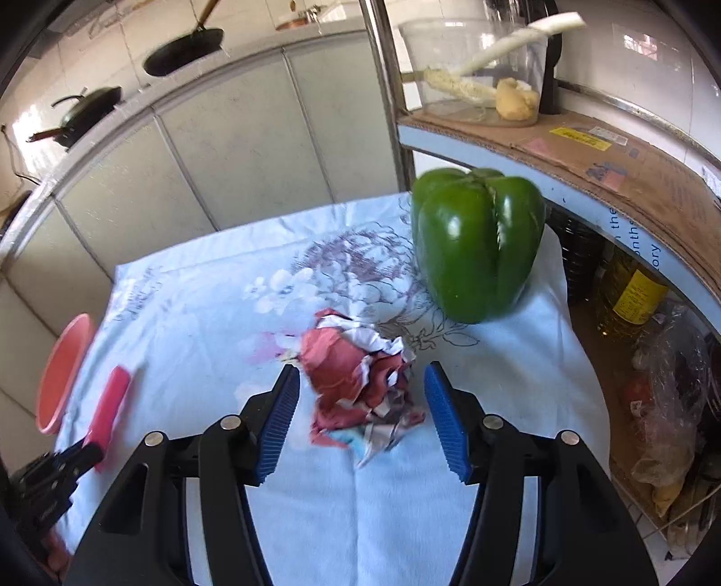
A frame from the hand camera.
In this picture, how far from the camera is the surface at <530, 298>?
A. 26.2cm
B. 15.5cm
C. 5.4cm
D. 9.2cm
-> B
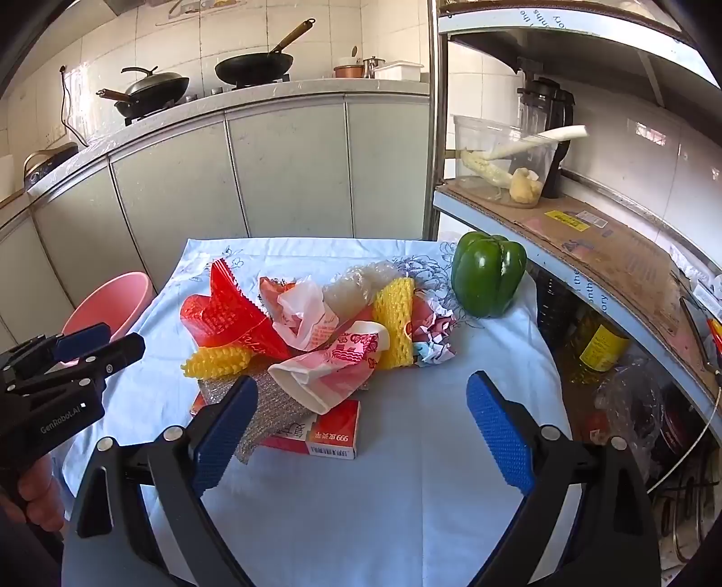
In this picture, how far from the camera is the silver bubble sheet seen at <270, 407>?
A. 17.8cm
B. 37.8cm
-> A
